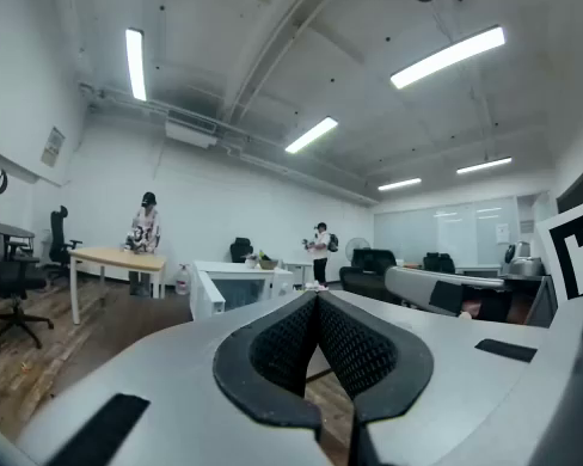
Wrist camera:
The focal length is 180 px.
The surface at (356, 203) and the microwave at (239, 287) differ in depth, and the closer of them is the microwave at (239, 287).
